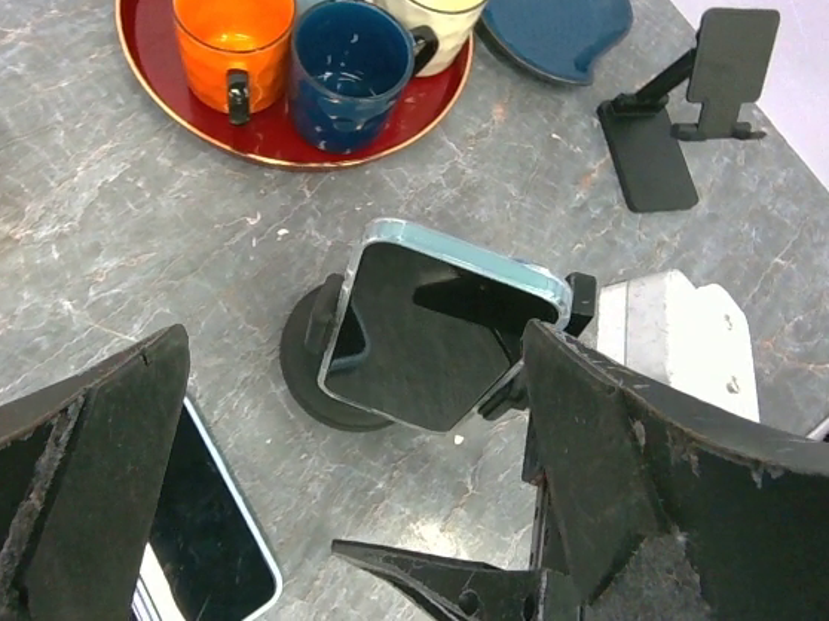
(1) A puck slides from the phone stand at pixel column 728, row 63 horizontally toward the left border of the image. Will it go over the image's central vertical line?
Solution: Yes.
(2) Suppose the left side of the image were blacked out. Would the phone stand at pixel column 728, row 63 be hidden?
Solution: No.
